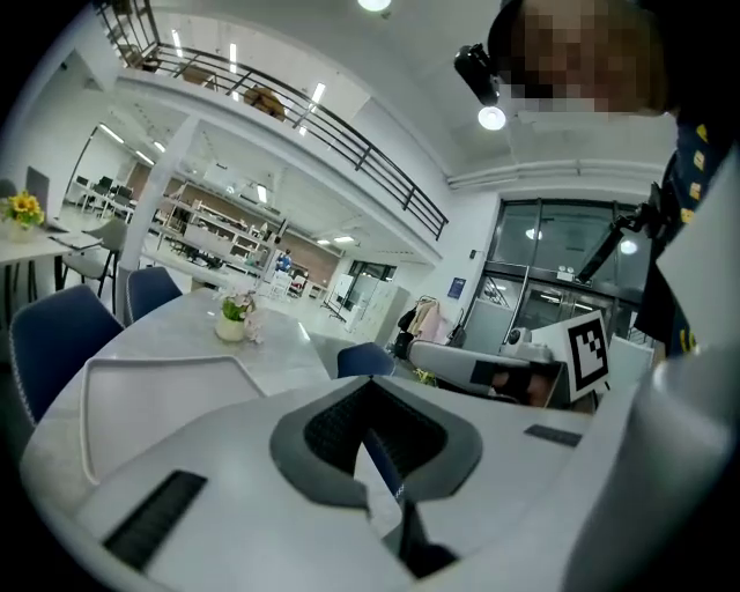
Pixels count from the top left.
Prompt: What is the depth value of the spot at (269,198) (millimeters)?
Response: 3818

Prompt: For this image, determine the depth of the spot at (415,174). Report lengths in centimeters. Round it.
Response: 348

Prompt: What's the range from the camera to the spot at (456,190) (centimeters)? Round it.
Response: 426

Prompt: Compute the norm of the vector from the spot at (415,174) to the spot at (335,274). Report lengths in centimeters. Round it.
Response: 440

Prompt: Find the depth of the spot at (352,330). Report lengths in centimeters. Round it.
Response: 513

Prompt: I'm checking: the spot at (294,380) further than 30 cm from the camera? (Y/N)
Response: Y

